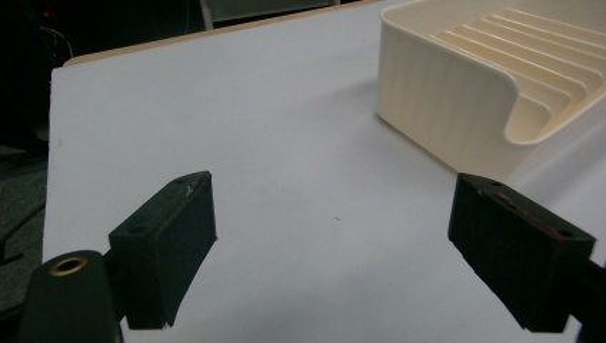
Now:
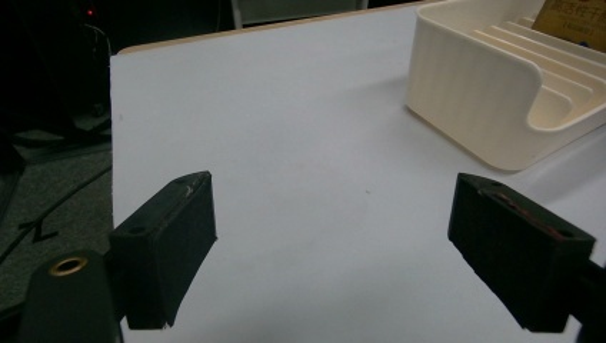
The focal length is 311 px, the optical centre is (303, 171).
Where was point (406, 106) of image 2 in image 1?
[377, 115]
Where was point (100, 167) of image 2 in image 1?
hidden
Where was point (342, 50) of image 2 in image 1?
[309, 53]
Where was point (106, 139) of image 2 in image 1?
hidden
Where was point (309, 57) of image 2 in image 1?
[274, 62]
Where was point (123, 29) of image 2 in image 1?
[85, 31]
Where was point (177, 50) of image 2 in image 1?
[130, 60]
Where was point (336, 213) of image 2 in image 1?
[302, 246]
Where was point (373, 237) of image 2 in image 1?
[344, 274]
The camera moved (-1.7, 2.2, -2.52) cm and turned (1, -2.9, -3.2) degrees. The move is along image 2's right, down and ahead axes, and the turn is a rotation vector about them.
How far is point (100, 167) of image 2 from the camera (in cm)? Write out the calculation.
Same point in image 1: hidden, so can't triangulate
Depth ≈ 119.8 cm
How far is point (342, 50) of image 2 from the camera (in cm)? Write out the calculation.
Same point in image 1: (309, 53)
Lens distortion: small
Without the rotation = (309, 53) rotated by (-1, 2.9, 3.2) degrees = (331, 60)
Disparity in x = 331 - 342 = -11 px
Pixels from centre = 331 - 303 = 28 px
Depth = (focal length * move right - pixels from centre * move ahead) / disparity = (311 * (-1.7) - 28 * (-2.52)) / (-11) = (-528.7 - (-70.56)) / (-11) = -458.14 / (-11) = 41.6 cm
